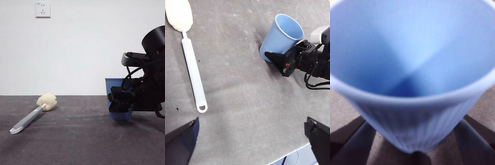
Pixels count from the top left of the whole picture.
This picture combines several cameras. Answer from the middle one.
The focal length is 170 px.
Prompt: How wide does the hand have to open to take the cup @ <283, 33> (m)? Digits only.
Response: 0.068

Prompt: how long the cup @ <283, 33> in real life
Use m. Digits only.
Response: 0.122

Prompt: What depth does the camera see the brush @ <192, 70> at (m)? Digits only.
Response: 0.333

